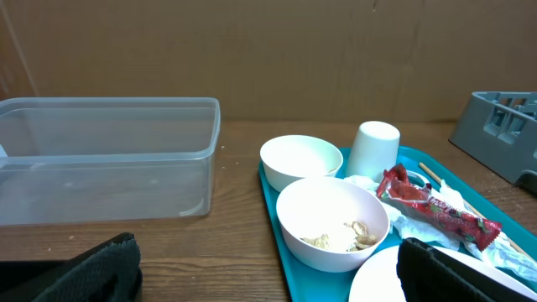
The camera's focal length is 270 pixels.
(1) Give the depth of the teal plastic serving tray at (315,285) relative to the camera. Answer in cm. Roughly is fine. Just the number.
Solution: 26
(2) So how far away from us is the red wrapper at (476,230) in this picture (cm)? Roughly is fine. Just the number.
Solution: 28
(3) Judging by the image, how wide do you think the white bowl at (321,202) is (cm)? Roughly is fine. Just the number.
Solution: 11
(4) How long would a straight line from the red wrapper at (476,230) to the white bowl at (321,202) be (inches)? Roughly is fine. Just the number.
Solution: 6
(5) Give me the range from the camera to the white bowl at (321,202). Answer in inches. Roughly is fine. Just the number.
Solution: 13
